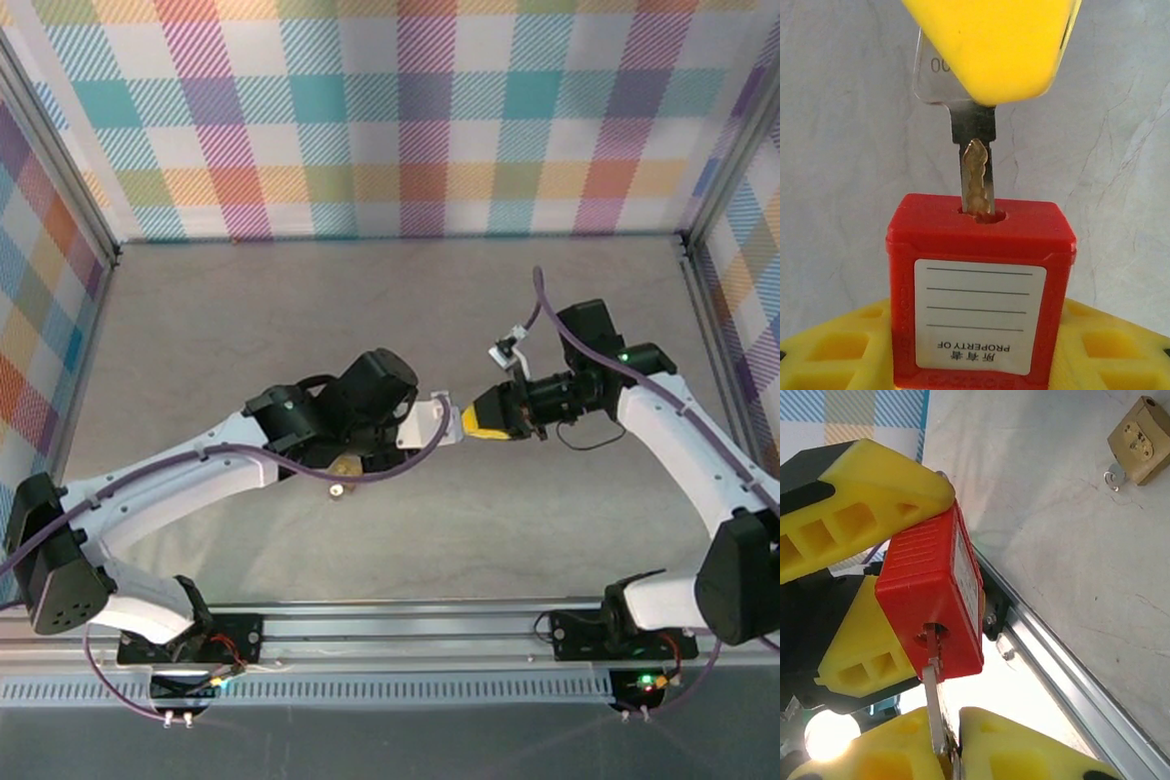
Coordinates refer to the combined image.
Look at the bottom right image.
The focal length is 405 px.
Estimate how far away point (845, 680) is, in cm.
14.6
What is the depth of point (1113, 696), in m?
0.340
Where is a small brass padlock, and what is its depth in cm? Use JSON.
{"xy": [1146, 439], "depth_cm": 27.2}
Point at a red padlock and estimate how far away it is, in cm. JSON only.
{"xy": [929, 596], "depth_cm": 10.2}
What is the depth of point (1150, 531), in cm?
29.4
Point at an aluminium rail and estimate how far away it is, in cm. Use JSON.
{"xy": [1072, 678], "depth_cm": 38.8}
